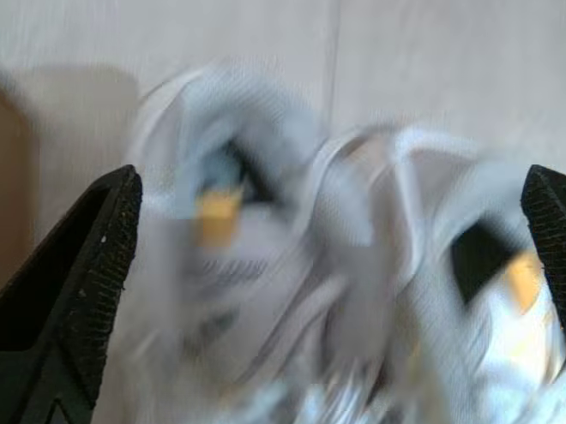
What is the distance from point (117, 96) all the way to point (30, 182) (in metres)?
0.060

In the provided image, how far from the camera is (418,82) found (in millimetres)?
291

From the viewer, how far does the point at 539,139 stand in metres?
0.297

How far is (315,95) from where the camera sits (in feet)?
0.932

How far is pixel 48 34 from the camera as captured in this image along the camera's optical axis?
270 mm

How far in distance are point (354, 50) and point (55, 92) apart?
0.153 m

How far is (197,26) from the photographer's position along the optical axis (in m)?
0.278

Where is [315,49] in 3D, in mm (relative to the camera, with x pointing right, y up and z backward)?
(17, 85, -285)

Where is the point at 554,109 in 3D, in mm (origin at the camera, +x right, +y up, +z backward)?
(150, 57, -299)

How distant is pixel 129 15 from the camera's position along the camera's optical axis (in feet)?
0.901

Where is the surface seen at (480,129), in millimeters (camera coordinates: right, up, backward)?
(106, 45, -294)

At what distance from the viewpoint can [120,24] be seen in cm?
27.4

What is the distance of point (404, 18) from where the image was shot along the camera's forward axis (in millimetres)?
291

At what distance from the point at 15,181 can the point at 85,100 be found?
0.052 meters

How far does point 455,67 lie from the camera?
29.4 cm
